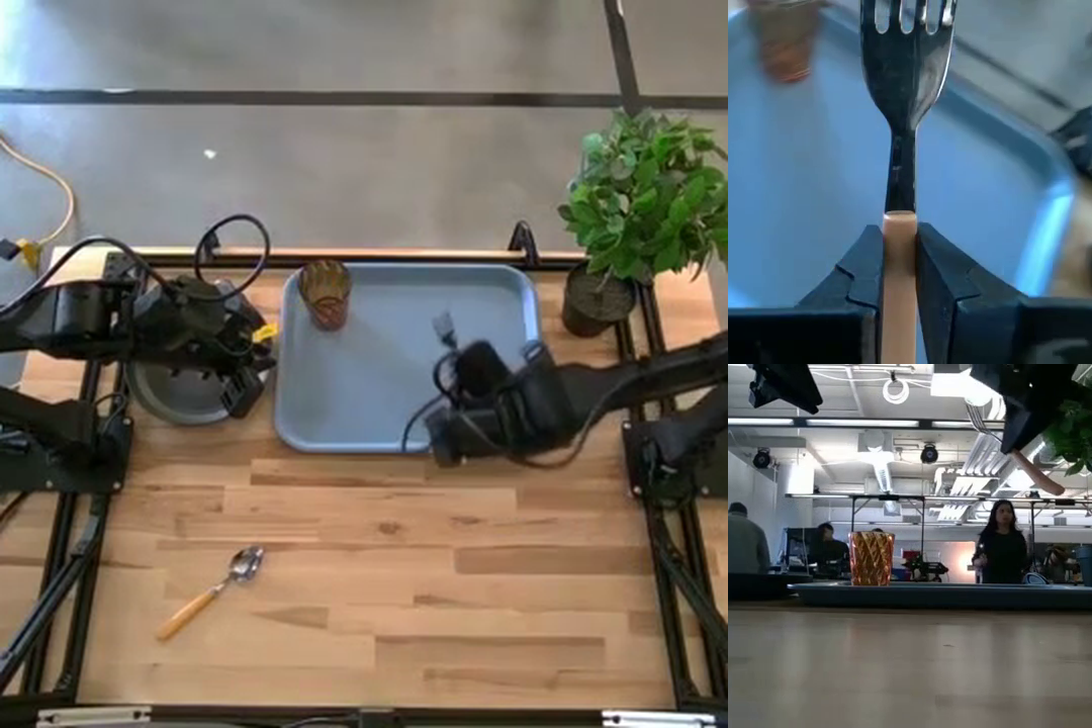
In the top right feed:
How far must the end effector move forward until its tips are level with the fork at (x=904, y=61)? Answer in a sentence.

To be level with the fork at (x=904, y=61), the gripper must still advance 9mm.

